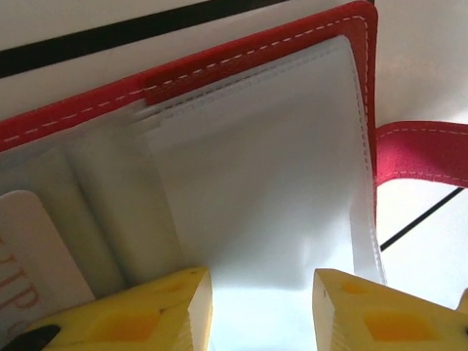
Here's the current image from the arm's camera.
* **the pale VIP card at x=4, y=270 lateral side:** left
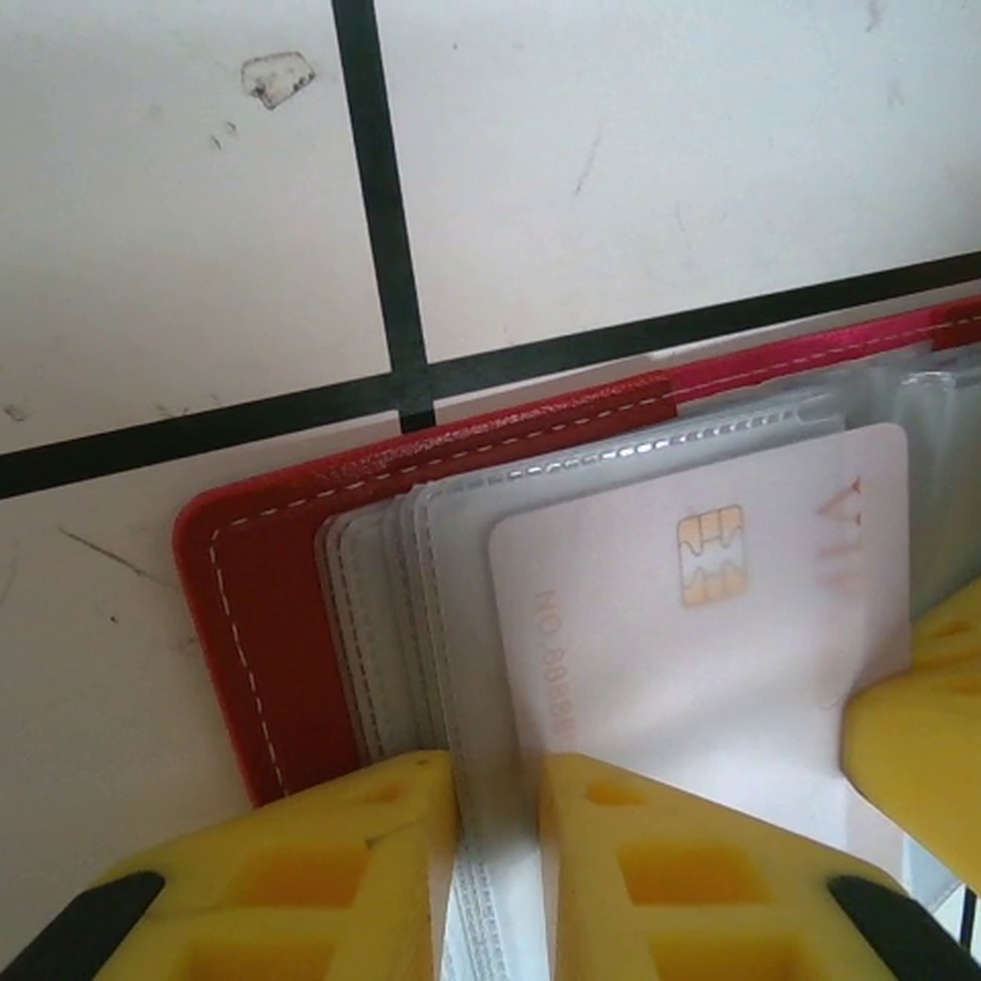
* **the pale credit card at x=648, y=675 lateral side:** right
